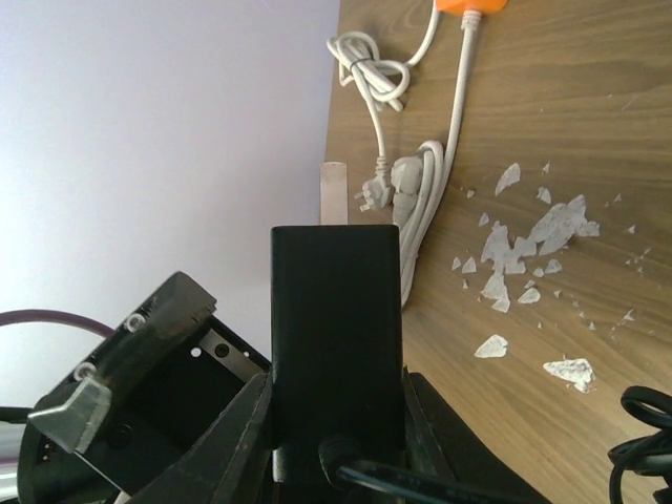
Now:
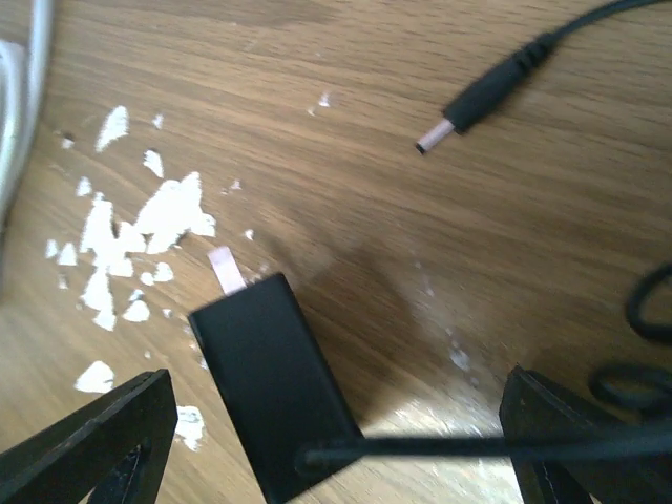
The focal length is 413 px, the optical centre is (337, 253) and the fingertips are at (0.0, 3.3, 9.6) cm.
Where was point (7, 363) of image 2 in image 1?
[416, 345]
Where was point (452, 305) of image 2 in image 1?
out of view
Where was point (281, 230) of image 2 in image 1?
[664, 223]
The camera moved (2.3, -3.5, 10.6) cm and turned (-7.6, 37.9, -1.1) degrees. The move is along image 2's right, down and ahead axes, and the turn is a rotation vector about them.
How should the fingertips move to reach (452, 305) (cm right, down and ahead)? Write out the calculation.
Same point in image 1: out of view, so can't triangulate
Depth by eye ~ 10.5 cm
Right of the camera = (x - centre x) * depth / focal length = (452 - 337) * 10.5 / 413 = 2.9 cm
Down from the camera = (y - centre y) * depth / focal length = (305 - 253) * 10.5 / 413 = 1.3 cm
From the fingertips = (right, down, depth) - fingertips = (2.9, 1.3, 10.5) - (0.0, 3.3, 9.6) = (2.9, -2.0, 0.9) cm
If I closed now, would that point be between the fingertips? no
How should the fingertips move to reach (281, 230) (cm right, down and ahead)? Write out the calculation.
Same point in image 1: (664, 223)
Lens distortion: too large to triangulate
Depth by eye ~ 13.3 cm
Right of the camera = (x - centre x) * depth / focal length = (281 - 337) * 13.3 / 413 = -1.8 cm
Down from the camera = (y - centre y) * depth / focal length = (230 - 253) * 13.3 / 413 = -0.7 cm
From the fingertips = (right, down, depth) - fingertips = (-1.8, -0.7, 13.3) - (0.0, 3.3, 9.6) = (-1.8, -4.0, 3.7) cm
If I closed now, would that point be between the fingertips? no
